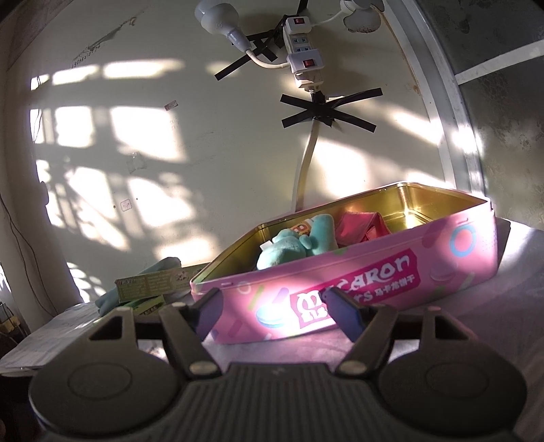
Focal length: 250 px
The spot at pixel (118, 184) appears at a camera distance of 527 mm.
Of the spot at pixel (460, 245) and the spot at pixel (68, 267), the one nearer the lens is the spot at pixel (460, 245).
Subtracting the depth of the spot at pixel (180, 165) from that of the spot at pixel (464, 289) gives -337 mm.
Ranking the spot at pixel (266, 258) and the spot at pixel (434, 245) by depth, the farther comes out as the spot at pixel (266, 258).
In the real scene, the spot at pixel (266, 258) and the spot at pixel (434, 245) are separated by 185 mm, point to point.
